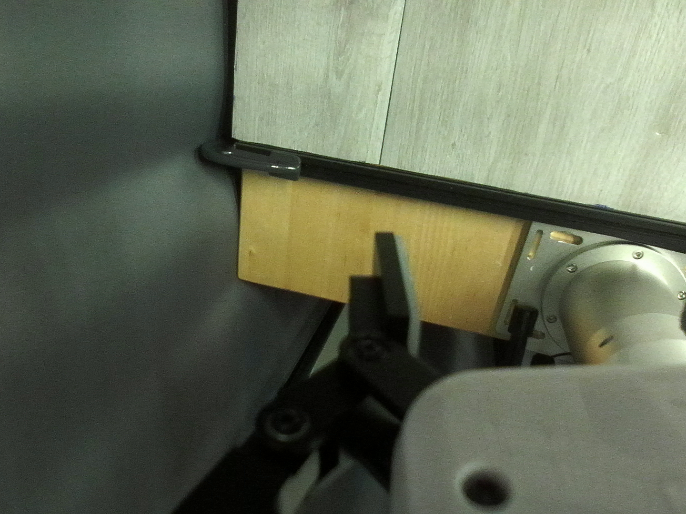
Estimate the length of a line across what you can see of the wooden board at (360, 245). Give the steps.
True size ≈ 28.9 cm
Edges: (241, 220), (509, 278)
Size in pixels = √((509 - 241)² + (278 - 220)²) = 274 px
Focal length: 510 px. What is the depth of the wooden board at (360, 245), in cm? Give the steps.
Distance from the camera = focal length × true size / size in pixels = 510 × 28.9 / 274 = 53.8 cm
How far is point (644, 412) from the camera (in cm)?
7.4
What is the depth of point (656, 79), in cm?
42.1
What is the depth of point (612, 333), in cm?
35.9
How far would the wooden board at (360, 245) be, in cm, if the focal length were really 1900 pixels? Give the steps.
Distance from the camera = focal length × true size / size in pixels = 1900 × 28.9 / 274 = 200.4 cm
